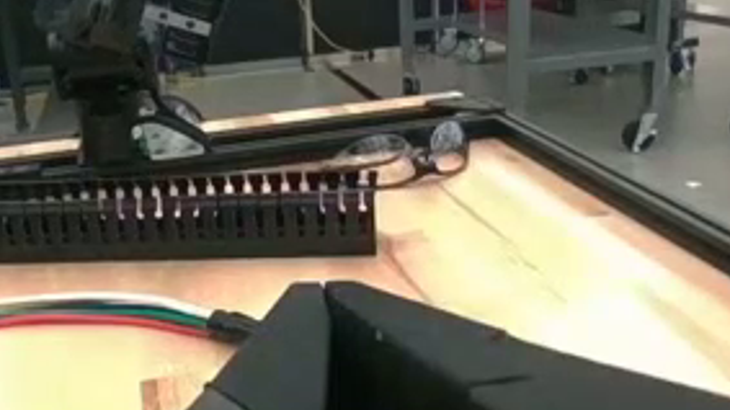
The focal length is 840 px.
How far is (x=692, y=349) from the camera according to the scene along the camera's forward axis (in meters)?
0.469

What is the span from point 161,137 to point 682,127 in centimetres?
323.0

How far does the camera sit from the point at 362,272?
1.838 feet

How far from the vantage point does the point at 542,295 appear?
52.6 centimetres

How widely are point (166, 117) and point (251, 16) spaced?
4.194 meters

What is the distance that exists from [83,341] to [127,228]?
0.124 m

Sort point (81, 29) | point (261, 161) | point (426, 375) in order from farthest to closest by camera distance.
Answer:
point (261, 161), point (81, 29), point (426, 375)

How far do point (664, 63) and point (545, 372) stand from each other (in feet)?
11.868

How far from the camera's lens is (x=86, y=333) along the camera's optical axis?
49.0cm

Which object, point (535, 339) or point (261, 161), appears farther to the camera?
point (261, 161)

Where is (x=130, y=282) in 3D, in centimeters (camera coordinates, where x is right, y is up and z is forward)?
(-16.0, -5.3, 55.5)

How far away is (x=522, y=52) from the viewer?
10.828 ft

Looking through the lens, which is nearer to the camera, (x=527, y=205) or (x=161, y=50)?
(x=161, y=50)

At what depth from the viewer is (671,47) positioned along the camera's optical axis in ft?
11.944

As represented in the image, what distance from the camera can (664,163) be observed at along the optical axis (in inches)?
128.68

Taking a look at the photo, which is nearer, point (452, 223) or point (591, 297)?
point (591, 297)

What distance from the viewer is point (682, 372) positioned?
447 millimetres

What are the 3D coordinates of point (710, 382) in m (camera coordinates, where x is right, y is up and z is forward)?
(0.166, -0.086, 0.440)

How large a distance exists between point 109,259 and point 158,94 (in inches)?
8.26

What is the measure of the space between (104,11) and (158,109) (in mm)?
252

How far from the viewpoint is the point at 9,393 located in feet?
1.408

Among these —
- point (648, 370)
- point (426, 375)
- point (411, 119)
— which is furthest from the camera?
point (411, 119)

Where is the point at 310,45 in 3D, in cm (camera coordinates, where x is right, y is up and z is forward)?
(-33.1, 94.3, 489.9)
